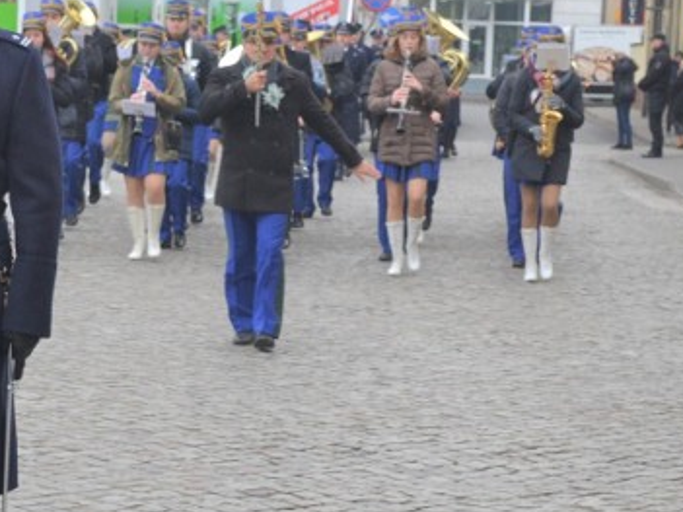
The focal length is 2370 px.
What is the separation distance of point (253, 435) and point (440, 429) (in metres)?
0.90

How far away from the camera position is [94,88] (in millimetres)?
22337

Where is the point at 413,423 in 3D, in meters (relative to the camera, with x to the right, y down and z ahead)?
(0.32, 0.75, 10.67)

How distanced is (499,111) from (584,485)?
970cm

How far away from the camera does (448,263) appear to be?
62.8 ft

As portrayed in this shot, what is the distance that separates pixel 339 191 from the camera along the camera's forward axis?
92.2 feet

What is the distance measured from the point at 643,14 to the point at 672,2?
12319 mm

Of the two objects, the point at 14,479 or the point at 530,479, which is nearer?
the point at 14,479

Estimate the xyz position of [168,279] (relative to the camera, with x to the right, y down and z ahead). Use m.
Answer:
(-1.24, 0.17, 16.99)

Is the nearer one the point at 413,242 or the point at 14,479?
the point at 14,479

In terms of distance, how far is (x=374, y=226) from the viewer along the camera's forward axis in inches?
893

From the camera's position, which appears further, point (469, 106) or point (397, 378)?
point (469, 106)

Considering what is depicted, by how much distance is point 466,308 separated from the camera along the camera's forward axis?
52.0ft

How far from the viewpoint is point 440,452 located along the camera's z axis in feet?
32.5

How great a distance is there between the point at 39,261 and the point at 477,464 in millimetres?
4010

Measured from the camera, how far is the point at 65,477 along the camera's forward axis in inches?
351

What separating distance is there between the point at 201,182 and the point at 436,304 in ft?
21.0

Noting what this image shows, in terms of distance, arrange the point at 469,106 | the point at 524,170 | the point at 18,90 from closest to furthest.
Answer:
the point at 18,90, the point at 524,170, the point at 469,106

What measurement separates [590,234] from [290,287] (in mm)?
6528

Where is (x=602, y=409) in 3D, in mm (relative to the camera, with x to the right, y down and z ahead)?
(1232, 728, 11375)

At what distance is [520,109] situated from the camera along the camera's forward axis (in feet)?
60.6

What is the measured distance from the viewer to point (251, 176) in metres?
13.3

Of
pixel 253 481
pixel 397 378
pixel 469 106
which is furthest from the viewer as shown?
pixel 469 106
